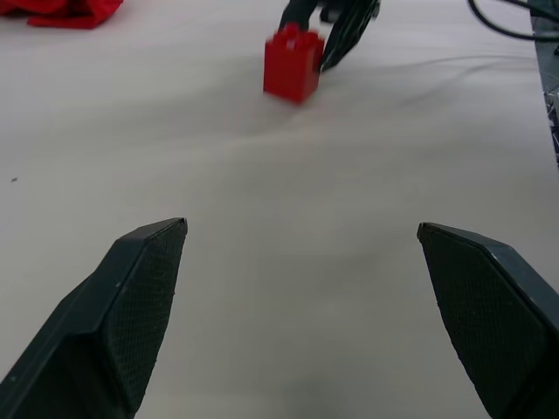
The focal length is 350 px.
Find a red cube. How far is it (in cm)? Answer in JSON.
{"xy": [293, 51], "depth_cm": 26.1}
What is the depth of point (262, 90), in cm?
27.9
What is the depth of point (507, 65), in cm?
31.3
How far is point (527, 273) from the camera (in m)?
0.068
